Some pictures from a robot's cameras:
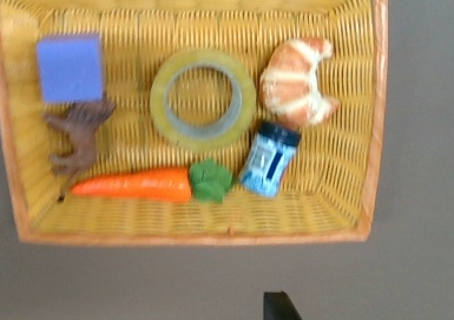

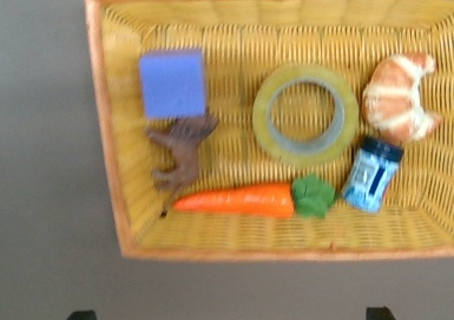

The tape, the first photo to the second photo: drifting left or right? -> Right.
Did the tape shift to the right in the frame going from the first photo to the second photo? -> Yes.
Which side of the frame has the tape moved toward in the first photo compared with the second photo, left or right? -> Left.
